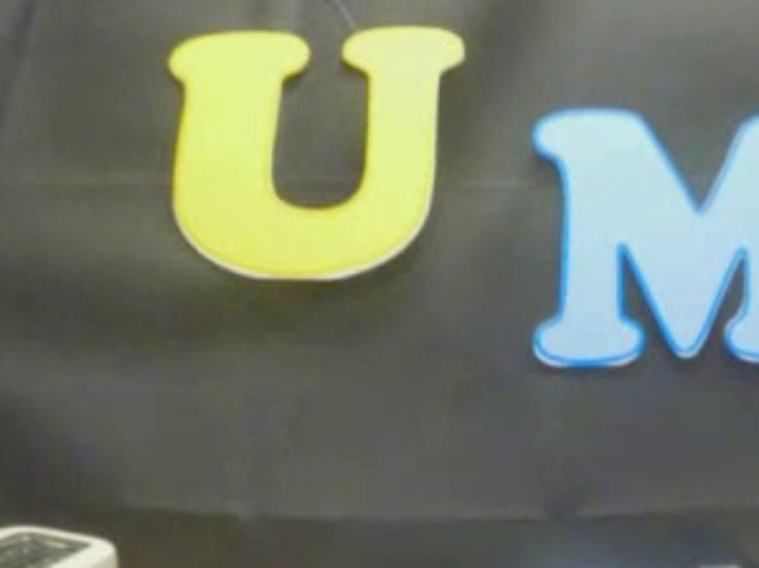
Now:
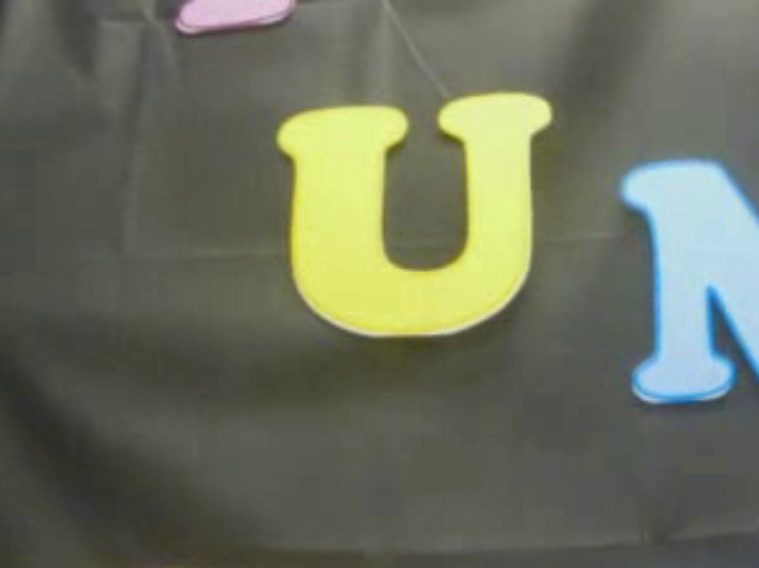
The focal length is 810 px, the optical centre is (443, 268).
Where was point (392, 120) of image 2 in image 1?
[293, 48]
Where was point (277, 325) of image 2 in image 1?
[155, 262]
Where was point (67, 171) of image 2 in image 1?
out of view
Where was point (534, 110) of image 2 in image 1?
[447, 47]
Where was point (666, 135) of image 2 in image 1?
[586, 84]
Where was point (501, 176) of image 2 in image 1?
[405, 113]
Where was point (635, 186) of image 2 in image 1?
[549, 134]
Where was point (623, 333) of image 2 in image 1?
[526, 290]
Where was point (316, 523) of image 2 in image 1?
[182, 481]
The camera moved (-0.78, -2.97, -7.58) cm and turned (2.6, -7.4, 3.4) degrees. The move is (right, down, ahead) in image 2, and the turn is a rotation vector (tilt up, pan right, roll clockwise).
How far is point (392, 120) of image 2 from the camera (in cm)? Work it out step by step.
Match in image 1: (293, 48)
Lens distortion: too large to triangulate
Depth by eye: about 104.5 cm
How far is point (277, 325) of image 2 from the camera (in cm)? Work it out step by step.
Match in image 1: (155, 262)
Lens distortion: too large to triangulate
Depth by eye: about 98.4 cm
